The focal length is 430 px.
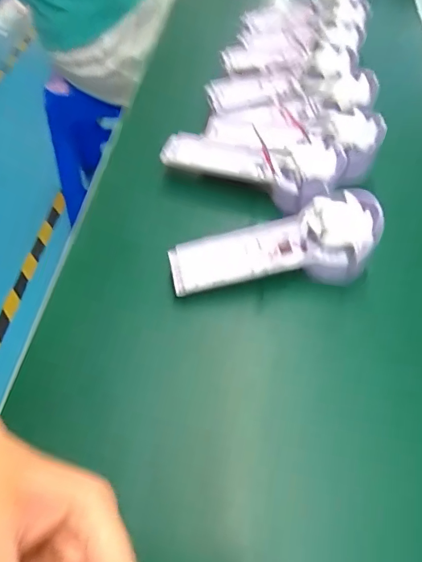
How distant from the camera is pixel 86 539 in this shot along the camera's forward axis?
193mm

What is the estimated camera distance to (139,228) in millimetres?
574

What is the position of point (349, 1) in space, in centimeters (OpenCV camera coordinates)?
(19.5, -39.1, 61.0)

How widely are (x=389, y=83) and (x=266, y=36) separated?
0.217m

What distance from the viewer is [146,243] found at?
1.868 feet

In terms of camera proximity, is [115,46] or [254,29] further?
[115,46]

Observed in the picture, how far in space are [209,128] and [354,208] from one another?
19.2 cm

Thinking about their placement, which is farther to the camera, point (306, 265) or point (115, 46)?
point (115, 46)

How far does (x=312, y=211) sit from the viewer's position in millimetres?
369

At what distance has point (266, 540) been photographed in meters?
0.482

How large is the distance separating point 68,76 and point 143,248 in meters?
0.668

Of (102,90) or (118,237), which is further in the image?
(102,90)

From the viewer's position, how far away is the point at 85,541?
193mm

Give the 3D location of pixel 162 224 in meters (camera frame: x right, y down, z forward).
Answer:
(-0.063, -0.074, 0.559)

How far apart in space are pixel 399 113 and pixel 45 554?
698 millimetres

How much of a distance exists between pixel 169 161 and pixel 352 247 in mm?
207

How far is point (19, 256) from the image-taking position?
159.5 cm

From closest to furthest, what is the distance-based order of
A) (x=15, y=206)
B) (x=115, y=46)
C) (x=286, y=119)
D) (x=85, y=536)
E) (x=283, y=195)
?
(x=85, y=536) < (x=283, y=195) < (x=286, y=119) < (x=115, y=46) < (x=15, y=206)

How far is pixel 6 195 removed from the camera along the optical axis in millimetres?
1629

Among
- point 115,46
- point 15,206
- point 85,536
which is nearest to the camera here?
point 85,536

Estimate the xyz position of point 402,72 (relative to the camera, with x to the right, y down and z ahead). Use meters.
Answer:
(0.280, -0.306, 0.637)

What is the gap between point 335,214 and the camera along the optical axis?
0.360 metres

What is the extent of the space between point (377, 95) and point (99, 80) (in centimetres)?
62.5
